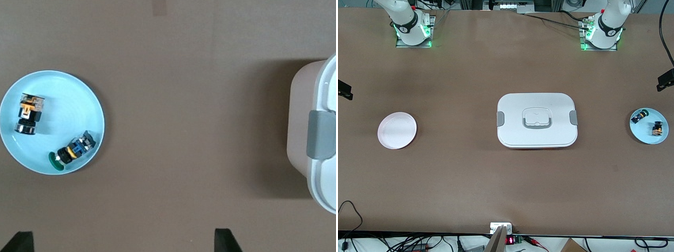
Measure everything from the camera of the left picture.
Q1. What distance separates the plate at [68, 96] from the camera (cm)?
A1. 52.9

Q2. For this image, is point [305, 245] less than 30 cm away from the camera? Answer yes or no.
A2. No.

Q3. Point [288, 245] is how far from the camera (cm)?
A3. 60.9

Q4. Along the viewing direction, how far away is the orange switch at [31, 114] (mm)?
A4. 496

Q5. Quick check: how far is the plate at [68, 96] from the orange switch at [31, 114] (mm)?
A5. 71

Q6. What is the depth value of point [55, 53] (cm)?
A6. 51.6

